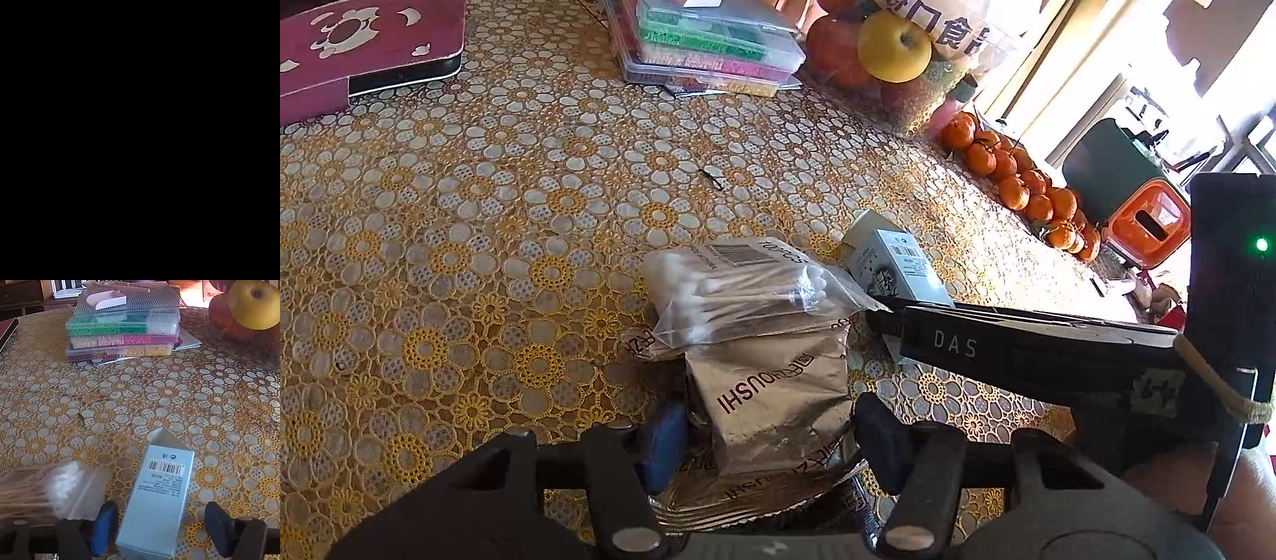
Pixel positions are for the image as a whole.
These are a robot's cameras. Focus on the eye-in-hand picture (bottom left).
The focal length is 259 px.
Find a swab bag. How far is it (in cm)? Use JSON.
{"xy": [30, 498], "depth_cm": 13.1}
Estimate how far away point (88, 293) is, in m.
0.31
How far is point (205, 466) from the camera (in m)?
0.19
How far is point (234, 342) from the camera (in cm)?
30.1
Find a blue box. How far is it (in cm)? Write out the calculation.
Pixel: (158, 494)
Endpoints: (131, 491), (184, 505)
Apparent size = sqrt((184 - 131)^2 + (505 - 491)^2) = 55 px
Actual size: about 3.0 cm
Distance from the camera = focal length * actual size / apparent size = 259 * 3.0 / 55 = 14.1 cm
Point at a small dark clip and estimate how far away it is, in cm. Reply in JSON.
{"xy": [81, 419], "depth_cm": 22.4}
